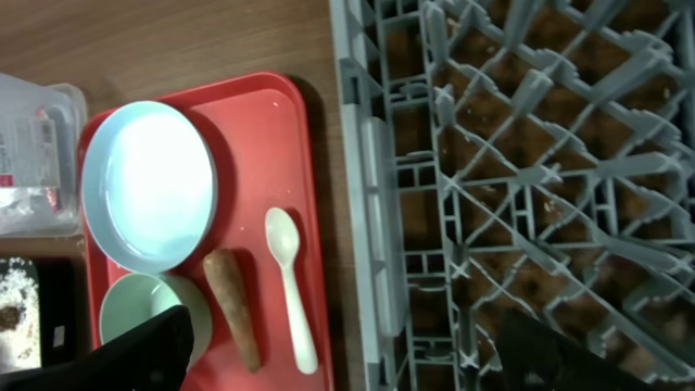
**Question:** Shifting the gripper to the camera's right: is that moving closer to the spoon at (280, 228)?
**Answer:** no

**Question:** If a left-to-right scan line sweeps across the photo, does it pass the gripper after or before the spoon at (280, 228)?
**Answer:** after

